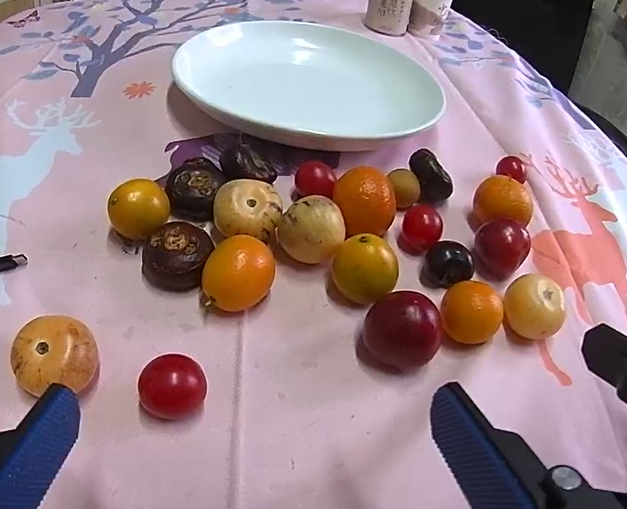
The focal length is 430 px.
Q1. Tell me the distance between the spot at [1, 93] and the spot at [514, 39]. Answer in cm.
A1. 154

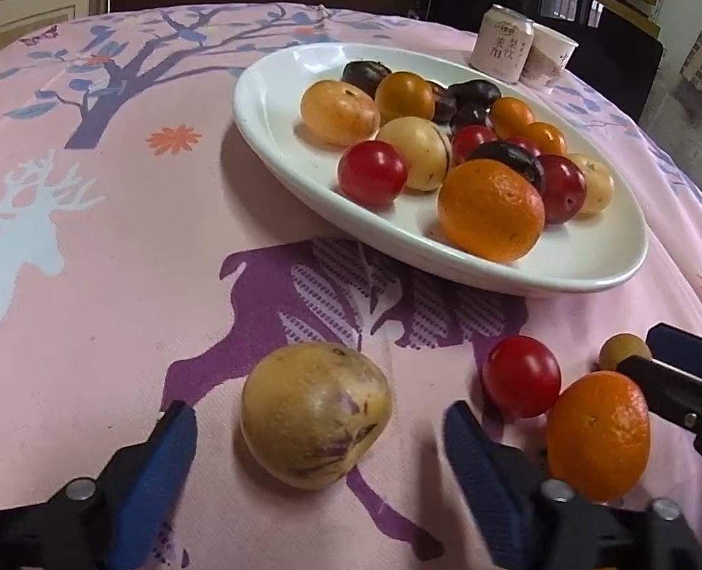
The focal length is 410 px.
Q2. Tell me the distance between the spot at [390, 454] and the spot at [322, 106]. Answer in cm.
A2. 17

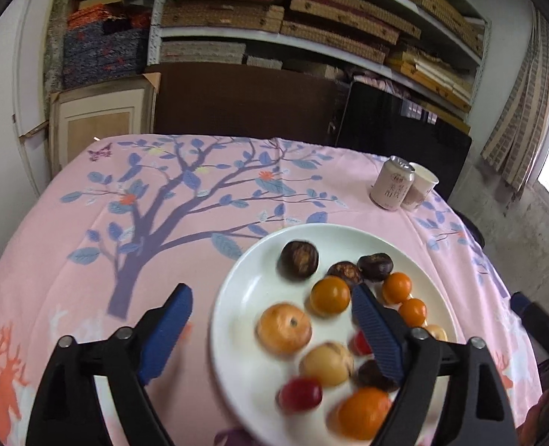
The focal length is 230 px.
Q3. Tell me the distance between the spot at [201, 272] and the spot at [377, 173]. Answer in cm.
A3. 46

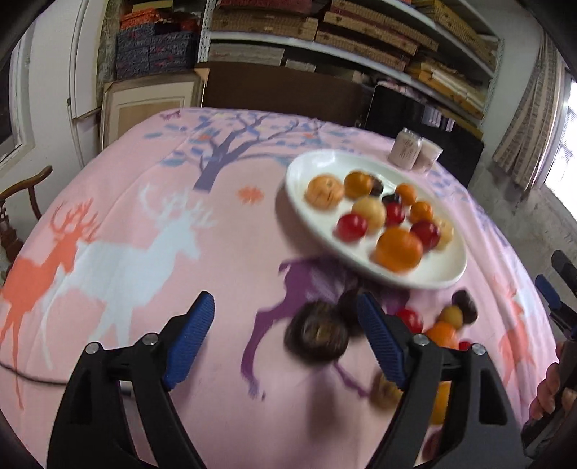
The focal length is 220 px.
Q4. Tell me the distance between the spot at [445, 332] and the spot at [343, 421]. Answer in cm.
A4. 10

